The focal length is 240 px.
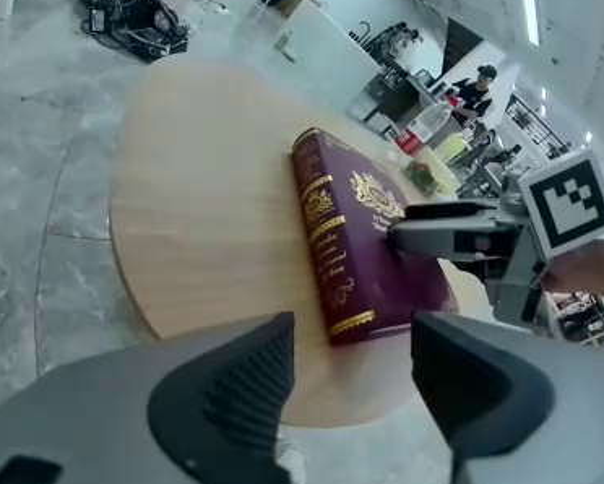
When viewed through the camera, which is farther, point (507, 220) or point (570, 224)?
point (507, 220)

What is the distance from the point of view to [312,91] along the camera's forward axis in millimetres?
1926

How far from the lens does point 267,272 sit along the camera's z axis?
0.187 m

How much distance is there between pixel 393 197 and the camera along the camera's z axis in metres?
0.290

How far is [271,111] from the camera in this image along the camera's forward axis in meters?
0.315

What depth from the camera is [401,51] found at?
13.674 feet

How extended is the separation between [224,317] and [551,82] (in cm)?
513.3

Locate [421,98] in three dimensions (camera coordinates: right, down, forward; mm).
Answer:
(1174, -1439, 1973)

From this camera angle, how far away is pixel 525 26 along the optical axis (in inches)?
68.96

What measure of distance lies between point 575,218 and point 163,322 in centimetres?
27.2

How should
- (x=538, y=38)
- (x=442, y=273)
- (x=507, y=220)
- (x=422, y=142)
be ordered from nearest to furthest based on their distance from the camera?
(x=507, y=220)
(x=442, y=273)
(x=422, y=142)
(x=538, y=38)

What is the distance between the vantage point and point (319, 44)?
1.975 m

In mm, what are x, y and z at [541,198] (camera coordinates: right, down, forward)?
(170, -24, 122)

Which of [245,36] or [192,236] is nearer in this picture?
[192,236]

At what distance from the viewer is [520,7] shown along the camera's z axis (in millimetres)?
1521

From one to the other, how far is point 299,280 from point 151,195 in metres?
0.124

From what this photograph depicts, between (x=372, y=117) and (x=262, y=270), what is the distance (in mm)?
2891

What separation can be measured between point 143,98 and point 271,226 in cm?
16.6

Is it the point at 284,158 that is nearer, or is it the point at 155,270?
the point at 155,270

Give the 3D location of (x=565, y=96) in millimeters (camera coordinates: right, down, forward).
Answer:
(4091, -2136, 1982)

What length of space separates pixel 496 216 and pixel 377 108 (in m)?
2.690

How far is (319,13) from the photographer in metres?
2.002

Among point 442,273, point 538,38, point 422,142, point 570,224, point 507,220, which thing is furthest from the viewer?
point 538,38
